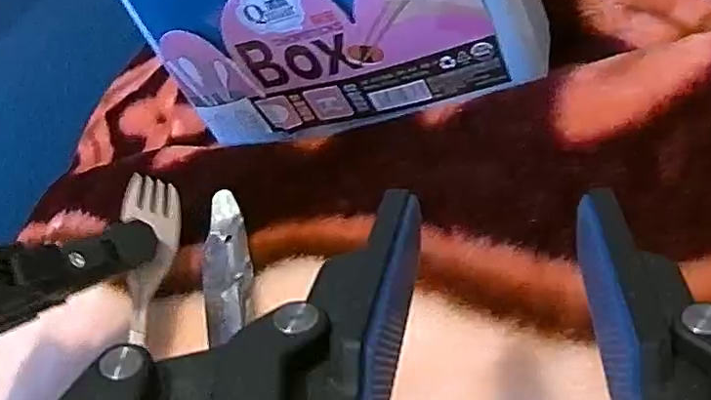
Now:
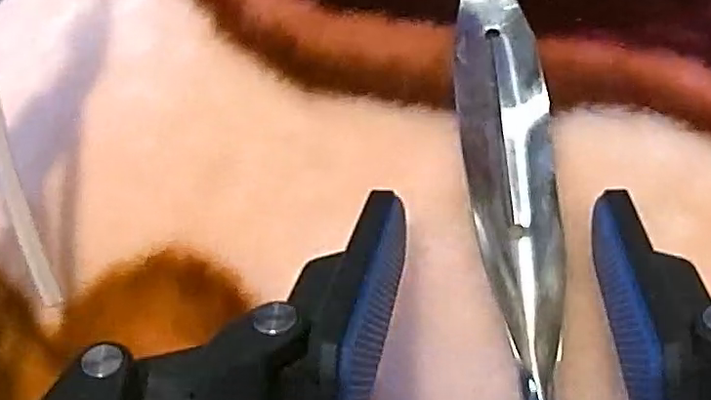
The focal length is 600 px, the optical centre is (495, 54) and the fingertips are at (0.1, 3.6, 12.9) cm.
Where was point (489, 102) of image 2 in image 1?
[225, 279]
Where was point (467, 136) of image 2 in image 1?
[210, 301]
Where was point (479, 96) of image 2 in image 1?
[218, 277]
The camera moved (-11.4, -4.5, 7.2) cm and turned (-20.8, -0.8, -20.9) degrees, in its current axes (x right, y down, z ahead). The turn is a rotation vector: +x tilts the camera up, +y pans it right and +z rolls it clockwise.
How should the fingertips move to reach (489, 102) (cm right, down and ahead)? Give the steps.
Same point in image 1: (225, 279)
Lens distortion: too large to triangulate
Depth by eye ≈ 14.2 cm
Right of the camera = (x - centre x) × depth / focal length = (489 - 495) × 14.2 / 600 = -0.1 cm
Down from the camera = (y - centre y) × depth / focal length = (102 - 54) × 14.2 / 600 = 1.1 cm
Offset = (right, down, depth) - fingertips = (-0.1, 1.1, 14.2) - (0.1, 3.6, 12.9) = (-0.2, -2.5, 1.3) cm
Would closing now pinch that exact spot? no
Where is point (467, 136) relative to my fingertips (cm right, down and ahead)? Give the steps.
Same point in image 1: (210, 301)
Lens distortion: too large to triangulate
Depth by eye ≈ 14.0 cm
Right of the camera = (x - centre x) × depth / focal length = (467 - 495) × 14.0 / 600 = -0.7 cm
Down from the camera = (y - centre y) × depth / focal length = (136 - 54) × 14.0 / 600 = 1.9 cm
Offset = (right, down, depth) - fingertips = (-0.7, 1.9, 14.0) - (0.1, 3.6, 12.9) = (-0.8, -1.7, 1.1) cm
Would closing now pinch that exact spot? maybe
